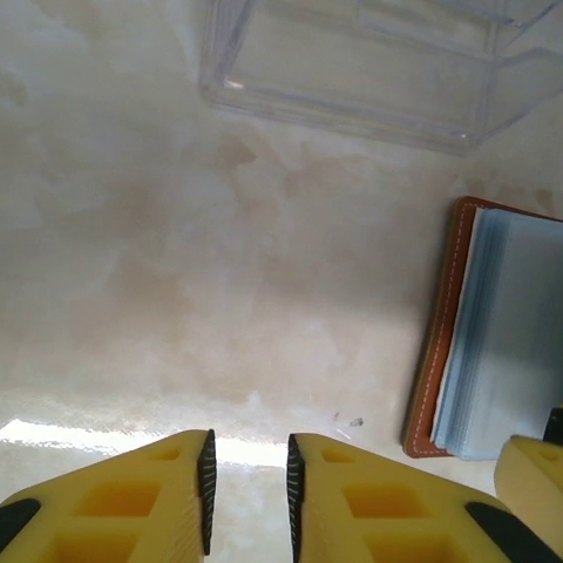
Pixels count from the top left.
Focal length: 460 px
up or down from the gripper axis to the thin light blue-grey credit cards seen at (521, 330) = down
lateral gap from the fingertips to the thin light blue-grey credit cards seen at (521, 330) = 0.11 metres right
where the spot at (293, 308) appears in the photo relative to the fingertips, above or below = above
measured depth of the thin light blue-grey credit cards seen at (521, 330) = 0.18 metres
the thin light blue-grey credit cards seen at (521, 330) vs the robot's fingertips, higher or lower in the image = higher
